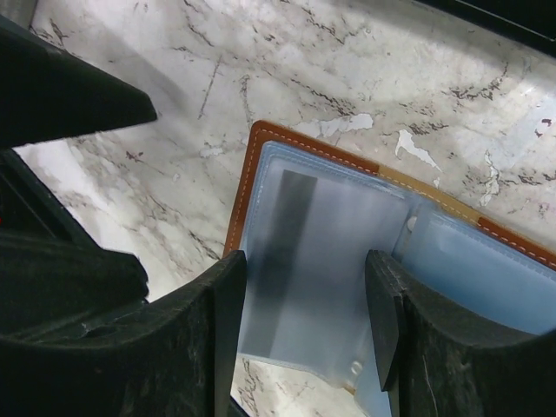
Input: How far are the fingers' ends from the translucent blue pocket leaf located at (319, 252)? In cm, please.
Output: About 0.6 cm.
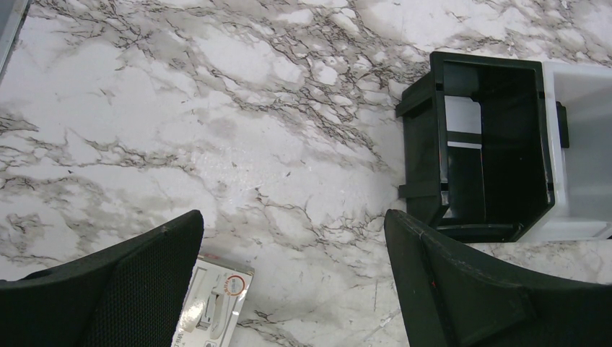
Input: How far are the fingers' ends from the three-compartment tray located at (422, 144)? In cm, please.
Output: About 19.8 cm.
